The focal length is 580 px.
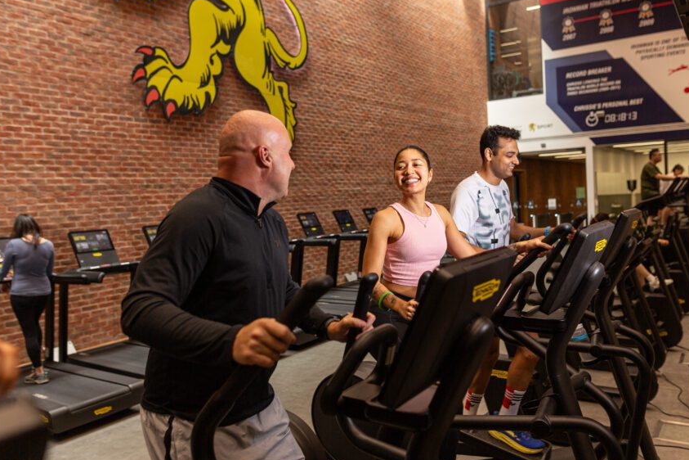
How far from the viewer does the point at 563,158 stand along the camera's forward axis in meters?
12.2

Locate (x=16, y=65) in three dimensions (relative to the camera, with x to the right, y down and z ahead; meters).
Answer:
(-2.92, -1.47, 5.19)

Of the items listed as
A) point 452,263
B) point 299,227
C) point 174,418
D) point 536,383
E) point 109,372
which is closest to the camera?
point 452,263

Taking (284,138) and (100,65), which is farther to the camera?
(100,65)

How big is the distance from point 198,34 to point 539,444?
234 inches

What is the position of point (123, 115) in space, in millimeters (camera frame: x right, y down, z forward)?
(-2295, -1197, 6033)

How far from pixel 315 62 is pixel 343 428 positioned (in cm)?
777

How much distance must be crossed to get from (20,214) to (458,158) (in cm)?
881

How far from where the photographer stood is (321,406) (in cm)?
125

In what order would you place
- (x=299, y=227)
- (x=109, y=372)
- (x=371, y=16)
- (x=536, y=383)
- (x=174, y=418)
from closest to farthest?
(x=174, y=418), (x=536, y=383), (x=109, y=372), (x=299, y=227), (x=371, y=16)

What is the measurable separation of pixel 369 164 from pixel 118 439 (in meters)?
6.77

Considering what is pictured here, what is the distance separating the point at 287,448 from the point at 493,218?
6.68ft

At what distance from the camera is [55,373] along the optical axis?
15.2 feet

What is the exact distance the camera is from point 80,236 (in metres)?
5.43

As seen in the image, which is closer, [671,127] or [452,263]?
[452,263]

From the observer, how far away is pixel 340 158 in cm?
903

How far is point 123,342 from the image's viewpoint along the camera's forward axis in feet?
18.8

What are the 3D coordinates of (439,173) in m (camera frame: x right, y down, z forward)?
(1.90, -1.14, 11.45)

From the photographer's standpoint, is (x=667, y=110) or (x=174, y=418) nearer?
(x=174, y=418)

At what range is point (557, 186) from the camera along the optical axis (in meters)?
12.5

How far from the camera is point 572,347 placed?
2.10m

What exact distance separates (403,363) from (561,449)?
192 centimetres

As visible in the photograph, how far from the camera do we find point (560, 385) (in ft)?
6.06
